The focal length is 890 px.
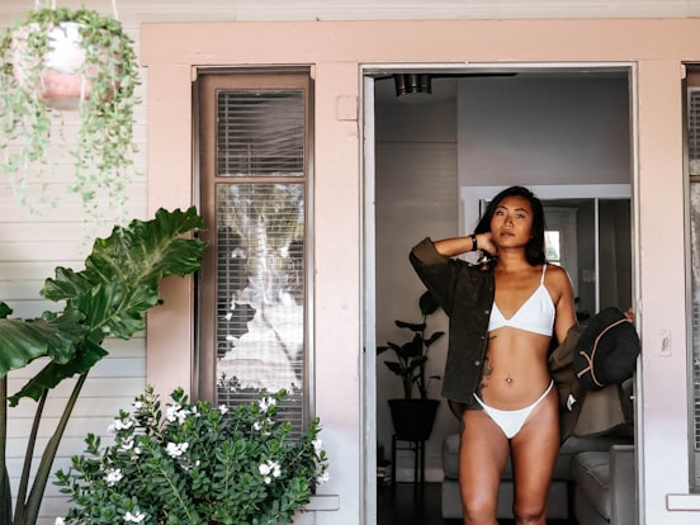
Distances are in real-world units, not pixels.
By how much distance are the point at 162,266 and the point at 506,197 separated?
5.09 ft

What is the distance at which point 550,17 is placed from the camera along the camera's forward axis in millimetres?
3549

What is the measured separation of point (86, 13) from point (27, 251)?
157 cm

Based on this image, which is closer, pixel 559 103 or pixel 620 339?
pixel 620 339

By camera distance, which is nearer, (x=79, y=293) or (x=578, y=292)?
(x=79, y=293)

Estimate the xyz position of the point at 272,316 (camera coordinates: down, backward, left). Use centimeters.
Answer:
(22, -363, 31)

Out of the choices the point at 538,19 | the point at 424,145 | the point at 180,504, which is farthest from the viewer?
the point at 424,145

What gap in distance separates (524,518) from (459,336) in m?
0.82

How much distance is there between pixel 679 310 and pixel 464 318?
36.6 inches

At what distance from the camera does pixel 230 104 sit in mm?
3712

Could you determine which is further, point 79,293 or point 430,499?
point 430,499

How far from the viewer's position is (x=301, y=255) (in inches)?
143

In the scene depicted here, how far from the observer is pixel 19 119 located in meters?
2.56

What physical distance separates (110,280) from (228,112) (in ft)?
2.86

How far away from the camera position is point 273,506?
3045mm

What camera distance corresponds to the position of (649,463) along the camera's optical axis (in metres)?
3.37

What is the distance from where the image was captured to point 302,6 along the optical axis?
3655 mm

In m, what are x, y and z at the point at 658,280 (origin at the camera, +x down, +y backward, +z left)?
(0.07, -3.41, -1.21)

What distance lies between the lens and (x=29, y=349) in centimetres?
277

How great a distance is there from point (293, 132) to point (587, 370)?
153 centimetres

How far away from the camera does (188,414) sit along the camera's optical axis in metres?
3.22

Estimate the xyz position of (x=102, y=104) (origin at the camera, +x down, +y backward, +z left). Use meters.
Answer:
(-0.41, -2.44, 0.64)

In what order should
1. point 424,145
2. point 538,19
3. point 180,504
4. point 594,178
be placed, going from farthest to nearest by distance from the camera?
point 424,145, point 594,178, point 538,19, point 180,504
